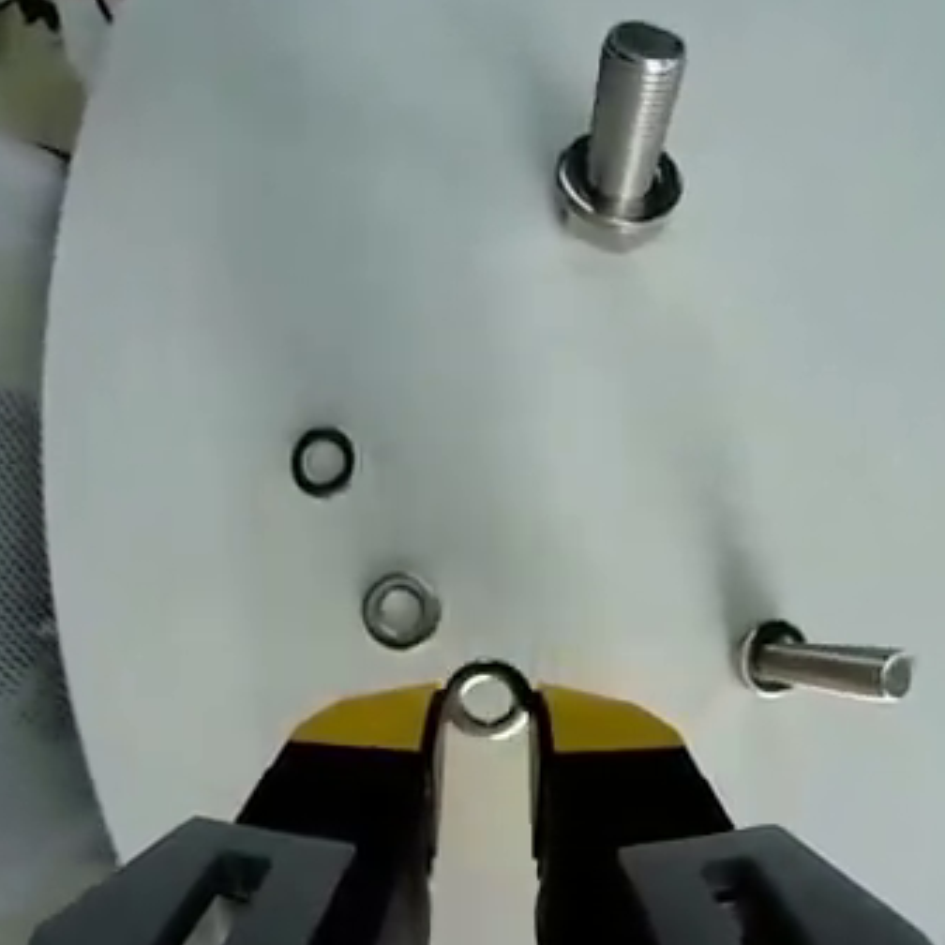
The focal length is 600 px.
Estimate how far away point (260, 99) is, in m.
0.20
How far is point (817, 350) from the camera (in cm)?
15.4
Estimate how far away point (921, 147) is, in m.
0.18
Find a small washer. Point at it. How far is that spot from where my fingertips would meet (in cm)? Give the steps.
Where the fingertips would meet: at (481, 705), depth: about 12.5 cm
Small washer: at (400, 608), depth: about 14.3 cm
Forward = object depth - fingertip depth = 14.3 - 12.5 = 1.8 cm
Right of the fingertips: about -2.0 cm
Down from the fingertips: about -1.8 cm
Straight-line distance = sqrt(forward^2 + right^2 + down^2) = sqrt(1.8^2 + (-2.0)^2 + (-1.8)^2) = 3.2 cm
